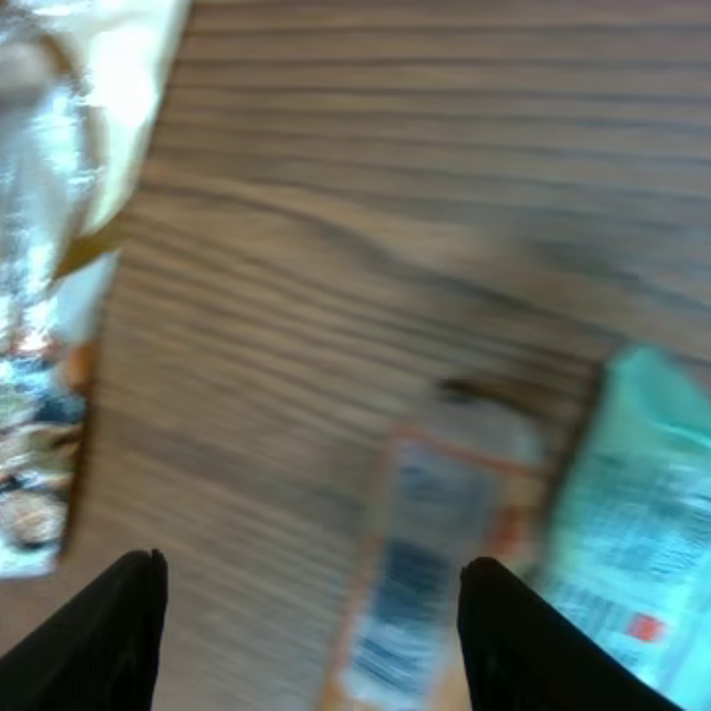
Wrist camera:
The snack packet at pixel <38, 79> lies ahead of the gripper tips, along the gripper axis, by 11.3 centimetres.
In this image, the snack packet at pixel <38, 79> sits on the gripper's left.
